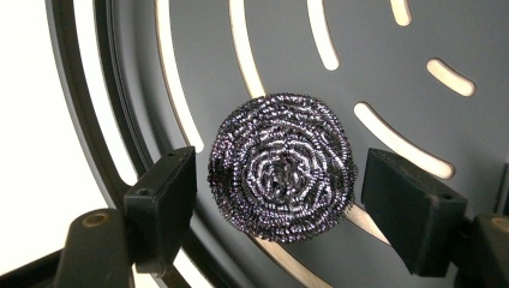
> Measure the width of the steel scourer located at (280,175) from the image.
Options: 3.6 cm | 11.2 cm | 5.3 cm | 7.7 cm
5.3 cm
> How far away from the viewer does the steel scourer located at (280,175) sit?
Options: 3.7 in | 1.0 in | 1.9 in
3.7 in
